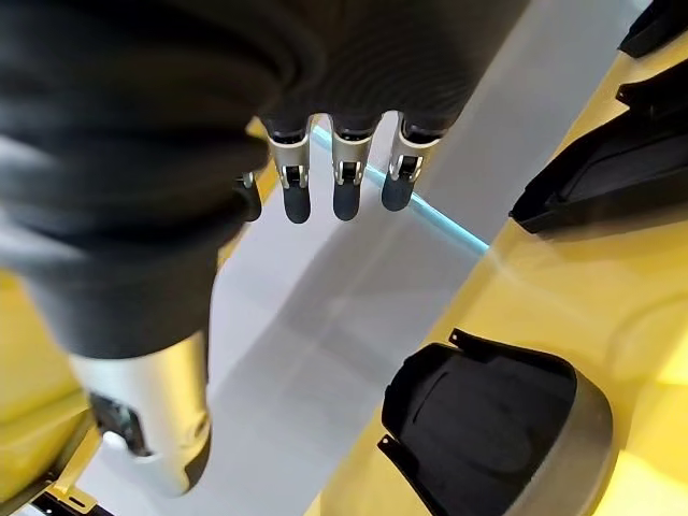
Input: Give the 3D distance separating pixel (392, 162) and pixel (597, 133). Report lengths in cm.
Output: 35 cm
Input: What is the true 3D distance from pixel (144, 432) to pixel (462, 397) (cm)?
Output: 29 cm
Input: Check: pixel (418, 53) nearer than 9.5 cm to camera? (Y/N)
Output: Y
Input: Please give distance of pixel (188, 418) from pixel (273, 138). Report lengths in cm.
Output: 11 cm
Input: Checking: how far is pixel (188, 418) from my camera right now (cm)?
Output: 8 cm
Input: Which is nearest the camera out of pixel (273, 138) and pixel (144, 432)?
Output: pixel (144, 432)
Input: How far does the camera sit from pixel (392, 162) (cm)?
Output: 15 cm
Input: what is distance of pixel (462, 397) to the camera
Report lengths in cm.
Output: 31 cm
